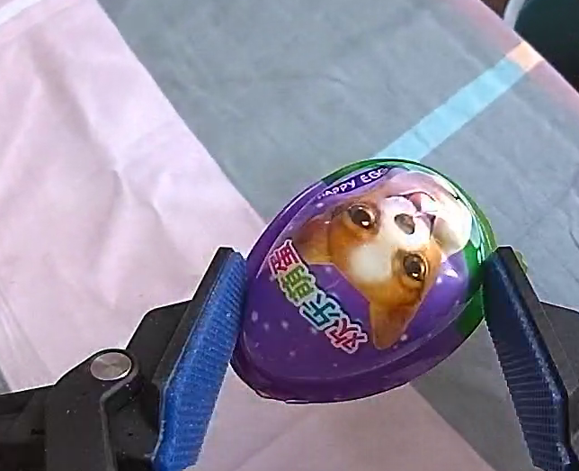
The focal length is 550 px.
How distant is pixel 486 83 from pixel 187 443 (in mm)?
239

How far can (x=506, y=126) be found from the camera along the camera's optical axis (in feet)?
0.827

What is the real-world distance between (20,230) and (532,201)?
234 millimetres

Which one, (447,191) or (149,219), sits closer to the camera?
(447,191)

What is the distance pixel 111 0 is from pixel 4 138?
100mm

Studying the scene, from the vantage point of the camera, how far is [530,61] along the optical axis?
267 mm

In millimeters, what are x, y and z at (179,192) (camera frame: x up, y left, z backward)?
(18, 48, -239)

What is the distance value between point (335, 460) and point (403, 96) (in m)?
0.169

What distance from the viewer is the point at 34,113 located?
254 mm

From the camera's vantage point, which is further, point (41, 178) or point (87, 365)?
point (41, 178)

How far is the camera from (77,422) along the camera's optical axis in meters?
0.071

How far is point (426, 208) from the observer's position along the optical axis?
11.2cm

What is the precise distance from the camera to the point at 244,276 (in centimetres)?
12.1

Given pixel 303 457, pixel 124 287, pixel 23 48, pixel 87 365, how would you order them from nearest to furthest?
pixel 87 365
pixel 303 457
pixel 124 287
pixel 23 48

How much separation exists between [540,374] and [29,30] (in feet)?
0.987

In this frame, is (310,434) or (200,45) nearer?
(310,434)

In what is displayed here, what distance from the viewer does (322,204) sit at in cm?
11.7

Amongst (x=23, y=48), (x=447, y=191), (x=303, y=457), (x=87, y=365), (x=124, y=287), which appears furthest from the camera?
(x=23, y=48)

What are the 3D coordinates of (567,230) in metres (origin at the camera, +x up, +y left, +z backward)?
(-0.001, -0.126, -0.231)

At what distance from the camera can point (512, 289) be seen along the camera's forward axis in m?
0.101

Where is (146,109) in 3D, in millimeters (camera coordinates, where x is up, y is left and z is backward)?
(58, 70, -254)

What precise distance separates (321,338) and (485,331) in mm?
130

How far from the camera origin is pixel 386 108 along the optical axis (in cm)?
25.5
